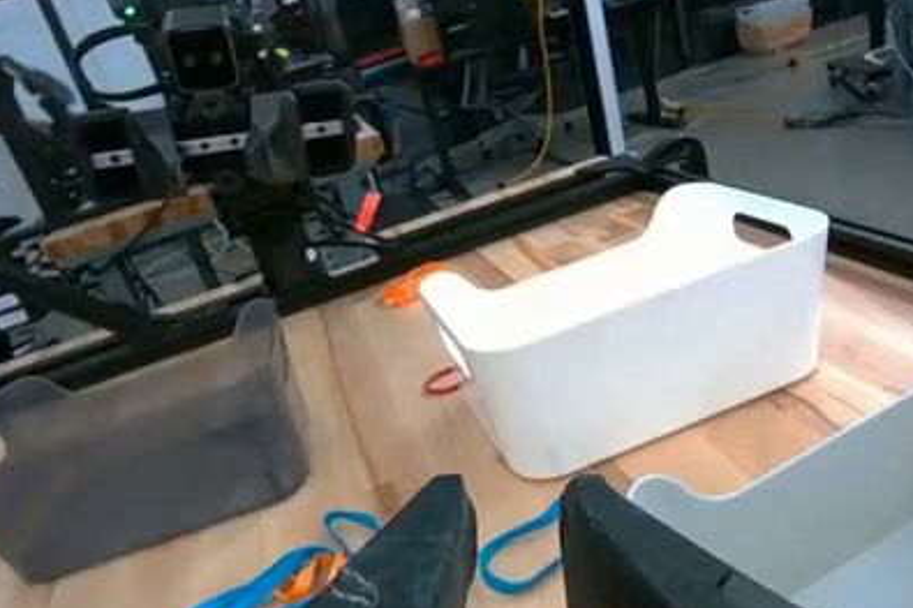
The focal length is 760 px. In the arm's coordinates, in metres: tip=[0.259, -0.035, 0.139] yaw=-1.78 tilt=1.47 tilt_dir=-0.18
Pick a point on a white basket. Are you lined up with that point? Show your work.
White basket: pixel (646, 336)
Going straight down, the gripper lands: below the image
Offset right in the image: about 0.056 m
Offset up in the image: about 0.239 m
Image right, in the arm's axes = (cos(yaw), sin(yaw)) = (cos(-1.78), sin(-1.78)) = (-0.208, -0.978)
Image up, in the arm's axes = (-sin(yaw), cos(yaw)) = (0.978, -0.208)
Move = offset right * image right + offset up * image up = 0.056 * (-0.208, -0.978) + 0.239 * (0.978, -0.208) = (0.222, -0.104) m
New position = tip + move = (0.259, -0.035) + (0.222, -0.104) = (0.481, -0.139) m
Distance to move = sqrt(0.222^2 + (-0.104)^2) = 0.245 m
Lined up (within 0.02 m)? 0.245 >= 0.02, so no
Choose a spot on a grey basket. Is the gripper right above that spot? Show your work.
Grey basket: pixel (142, 458)
Going straight down, the gripper lands: below the image
Offset right in the image: about -0.211 m
Offset up in the image: about 0.251 m
Image right, in the arm's axes = (cos(yaw), sin(yaw)) = (cos(-1.78), sin(-1.78)) = (-0.208, -0.978)
Image up, in the arm's axes = (-sin(yaw), cos(yaw)) = (0.978, -0.208)
Move = offset right * image right + offset up * image up = -0.211 * (-0.208, -0.978) + 0.251 * (0.978, -0.208) = (0.289, 0.154) m
New position = tip + move = (0.259, -0.035) + (0.289, 0.154) = (0.548, 0.119) m
Distance to move = sqrt(0.289^2 + 0.154^2) = 0.327 m
Lined up (within 0.02 m)? 0.327 >= 0.02, so no
